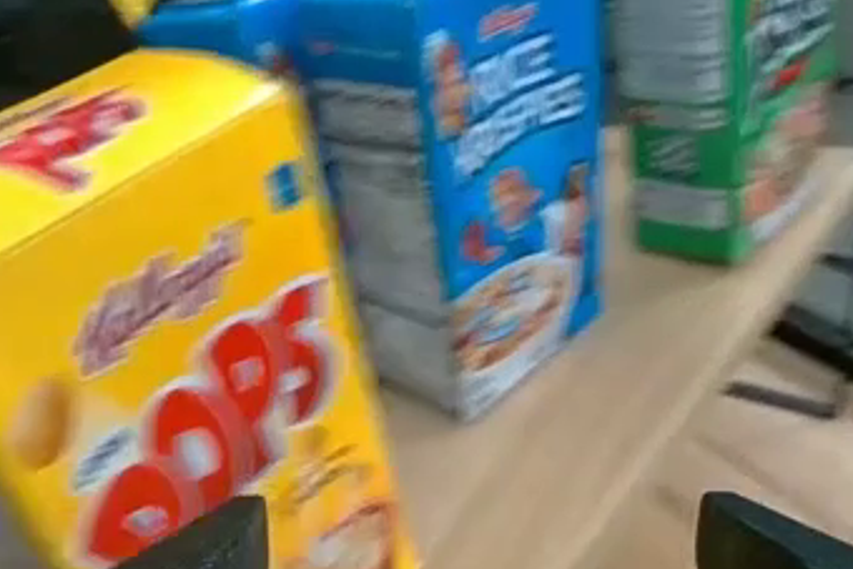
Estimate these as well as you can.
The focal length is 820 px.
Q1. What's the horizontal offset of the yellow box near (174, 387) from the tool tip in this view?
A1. Left: 0.048m.

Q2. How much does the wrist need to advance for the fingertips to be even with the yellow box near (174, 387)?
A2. 0.024m.

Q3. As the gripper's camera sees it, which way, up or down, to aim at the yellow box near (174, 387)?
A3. Up.

